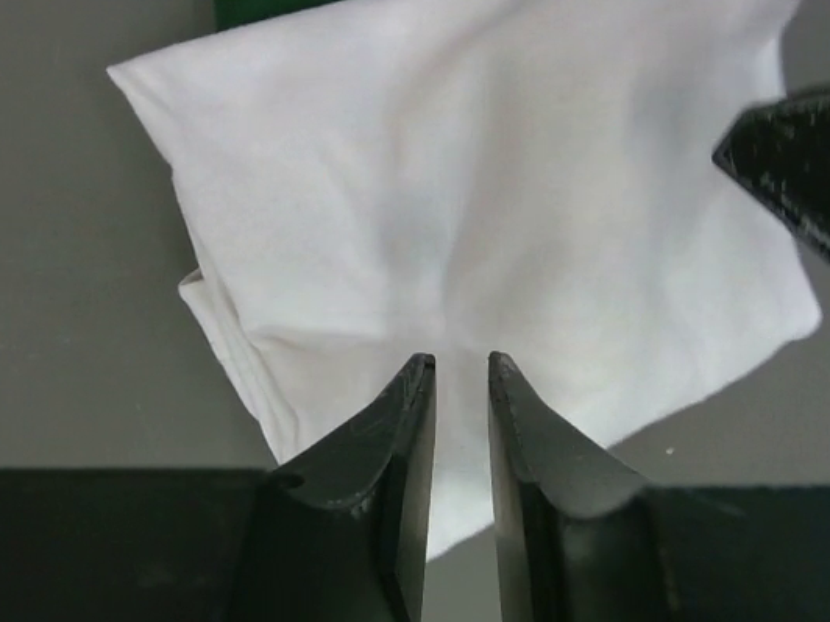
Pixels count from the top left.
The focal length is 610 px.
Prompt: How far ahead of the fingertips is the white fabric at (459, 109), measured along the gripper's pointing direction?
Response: 2.3 inches

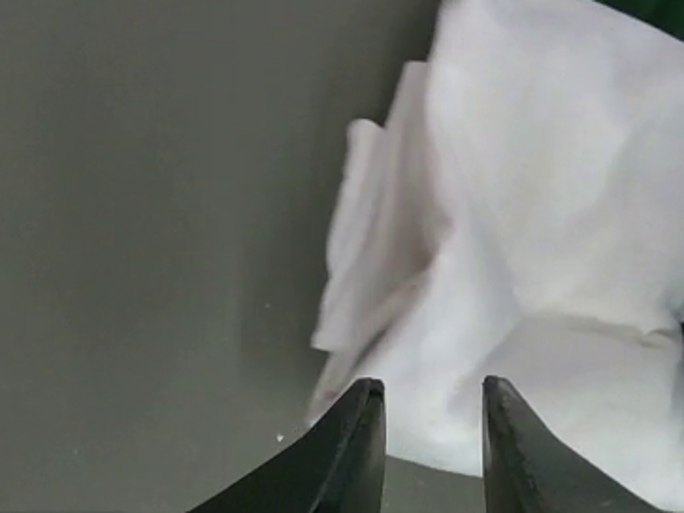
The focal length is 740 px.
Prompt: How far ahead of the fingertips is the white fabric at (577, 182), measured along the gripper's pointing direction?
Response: 4.0 inches

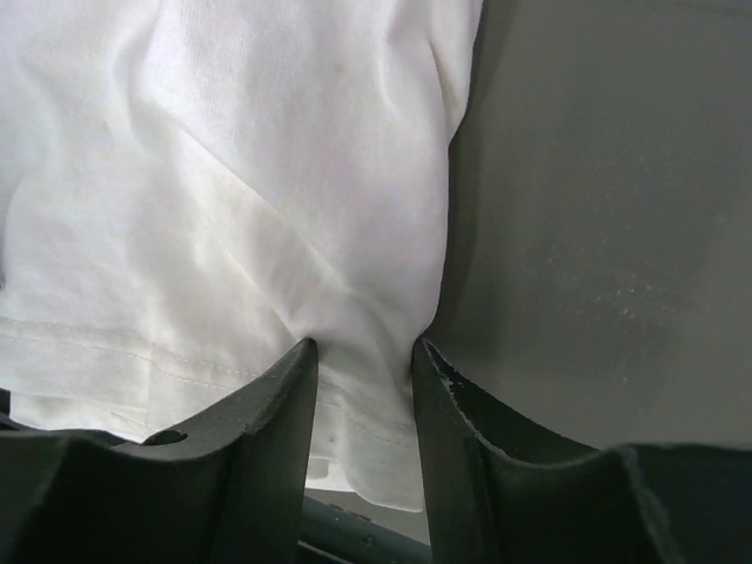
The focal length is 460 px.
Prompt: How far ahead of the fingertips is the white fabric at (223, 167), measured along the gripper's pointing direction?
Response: 1.2 inches

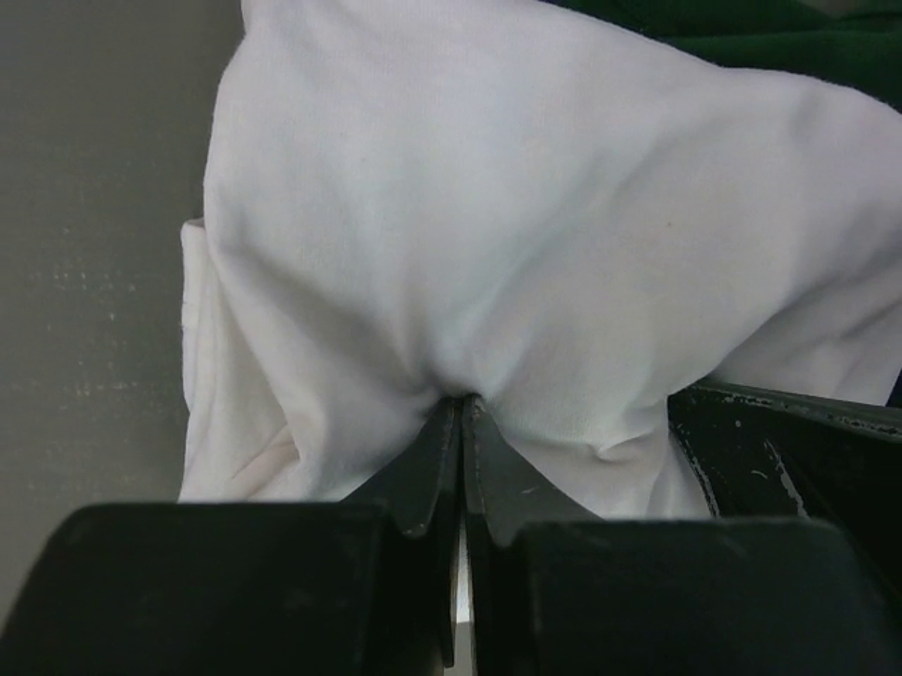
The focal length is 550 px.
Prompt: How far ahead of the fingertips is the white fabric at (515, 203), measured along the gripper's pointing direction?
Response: 0.7 inches

